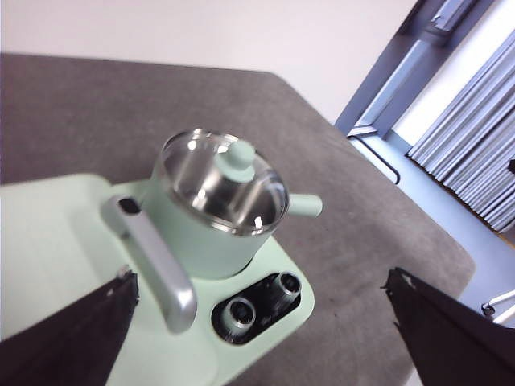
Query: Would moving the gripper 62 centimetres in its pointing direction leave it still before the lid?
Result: No
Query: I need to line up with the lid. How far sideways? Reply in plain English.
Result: Just about 5.3 centimetres left.
